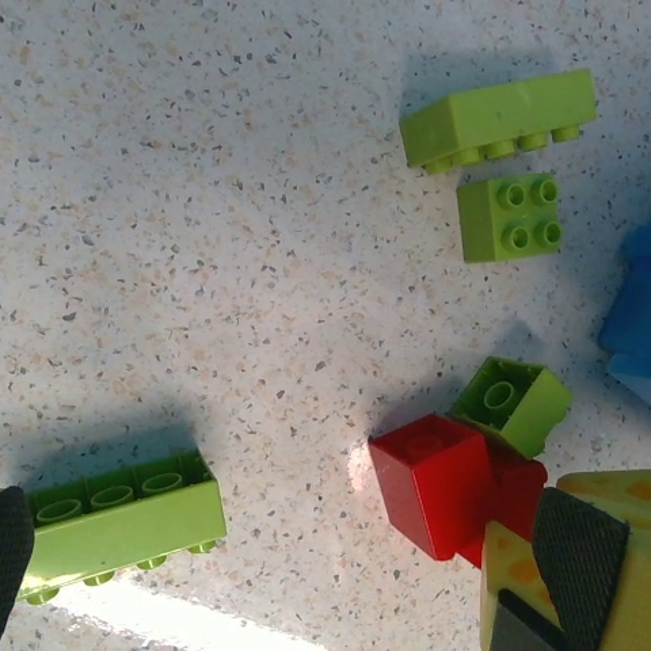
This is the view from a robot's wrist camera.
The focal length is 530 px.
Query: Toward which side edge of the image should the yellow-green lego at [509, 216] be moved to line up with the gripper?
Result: left
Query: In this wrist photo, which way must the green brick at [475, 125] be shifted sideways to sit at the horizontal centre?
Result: left
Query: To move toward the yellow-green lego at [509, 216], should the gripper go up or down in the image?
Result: up
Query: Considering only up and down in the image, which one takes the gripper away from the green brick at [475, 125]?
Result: down
